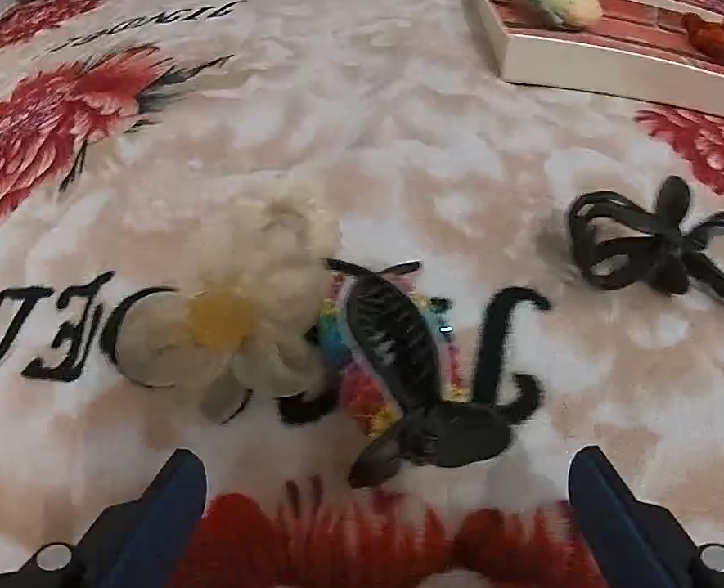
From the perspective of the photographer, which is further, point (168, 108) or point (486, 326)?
point (168, 108)

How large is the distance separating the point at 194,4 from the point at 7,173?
354 millimetres

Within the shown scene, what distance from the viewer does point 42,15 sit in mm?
654

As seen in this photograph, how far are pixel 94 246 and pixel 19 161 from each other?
0.145 meters

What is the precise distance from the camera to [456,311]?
17.8 cm

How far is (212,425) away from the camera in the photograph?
146 mm

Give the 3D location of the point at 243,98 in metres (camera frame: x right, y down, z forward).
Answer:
(-0.075, -0.124, 0.297)

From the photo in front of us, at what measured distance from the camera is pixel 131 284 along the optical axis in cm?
18.7

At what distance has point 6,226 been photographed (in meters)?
0.235

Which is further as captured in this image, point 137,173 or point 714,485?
point 137,173

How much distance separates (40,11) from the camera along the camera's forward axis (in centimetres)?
66.8

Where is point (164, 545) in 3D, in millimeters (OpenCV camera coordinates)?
(-39, 48, 83)

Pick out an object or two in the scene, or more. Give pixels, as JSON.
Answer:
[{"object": "cream fabric flower", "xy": [238, 316]}]

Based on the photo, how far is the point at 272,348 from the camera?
140mm

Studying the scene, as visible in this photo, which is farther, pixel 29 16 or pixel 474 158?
pixel 29 16

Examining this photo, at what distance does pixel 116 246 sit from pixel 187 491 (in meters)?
0.148

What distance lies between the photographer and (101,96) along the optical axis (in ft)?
1.069

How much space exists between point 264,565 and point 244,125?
23.2 cm
